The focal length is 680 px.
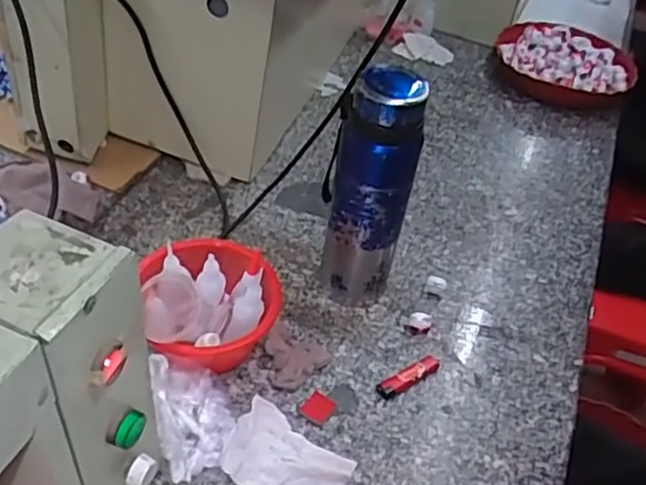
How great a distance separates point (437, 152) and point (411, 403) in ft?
1.483

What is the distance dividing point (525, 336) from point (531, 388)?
2.84 inches

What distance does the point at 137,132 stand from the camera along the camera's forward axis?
0.931 m

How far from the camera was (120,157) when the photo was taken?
93.8 cm

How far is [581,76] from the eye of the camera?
1.137 metres

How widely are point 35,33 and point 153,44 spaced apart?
0.435 ft

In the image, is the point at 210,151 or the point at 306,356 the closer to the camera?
the point at 306,356

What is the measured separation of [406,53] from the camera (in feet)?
4.065

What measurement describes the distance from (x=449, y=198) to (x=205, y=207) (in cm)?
33.5

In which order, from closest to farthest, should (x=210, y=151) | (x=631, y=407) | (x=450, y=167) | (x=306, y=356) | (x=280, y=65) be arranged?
(x=306, y=356)
(x=210, y=151)
(x=450, y=167)
(x=280, y=65)
(x=631, y=407)

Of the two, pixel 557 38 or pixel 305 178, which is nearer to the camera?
pixel 305 178

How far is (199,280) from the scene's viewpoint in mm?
705

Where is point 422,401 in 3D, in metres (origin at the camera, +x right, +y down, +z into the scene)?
(0.104, 0.166, 0.703)

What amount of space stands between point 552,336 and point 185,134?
0.528 m

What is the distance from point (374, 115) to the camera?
2.024 ft

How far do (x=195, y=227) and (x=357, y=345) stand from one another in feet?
0.861

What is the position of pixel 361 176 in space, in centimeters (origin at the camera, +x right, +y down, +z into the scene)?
(3.7, -6.4, 66.2)

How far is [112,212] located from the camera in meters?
0.866

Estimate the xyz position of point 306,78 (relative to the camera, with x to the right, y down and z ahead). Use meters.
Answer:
(-0.028, -0.277, 1.156)

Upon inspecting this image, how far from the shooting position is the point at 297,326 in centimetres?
75.9

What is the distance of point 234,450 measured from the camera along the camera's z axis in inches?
25.18

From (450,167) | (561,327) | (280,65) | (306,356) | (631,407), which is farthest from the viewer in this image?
(631,407)

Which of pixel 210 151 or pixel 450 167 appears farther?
pixel 450 167
